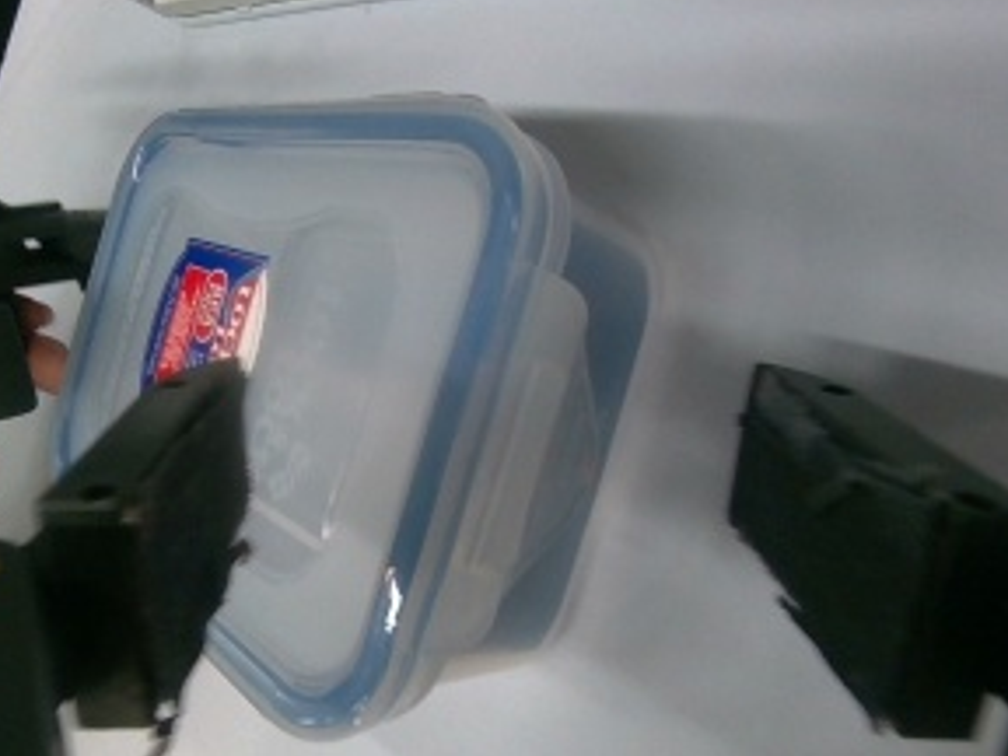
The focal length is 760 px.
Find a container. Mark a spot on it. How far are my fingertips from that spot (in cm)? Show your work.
Where the fingertips would meet: pixel (475, 421), depth ≈ 11.2 cm
Container: pixel (337, 236), depth ≈ 11.8 cm
Ahead = object depth - fingertip depth = 11.8 - 11.2 = 0.6 cm
Right of the fingertips ≈ -2.1 cm
Down from the fingertips ≈ -2.8 cm
Straight-line distance = √(ahead² + right² + down²) = √(0.6² + (-2.1)² + (-2.8)²) = 3.6 cm
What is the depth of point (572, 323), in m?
0.099
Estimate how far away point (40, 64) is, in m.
0.403
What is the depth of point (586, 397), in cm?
13.1
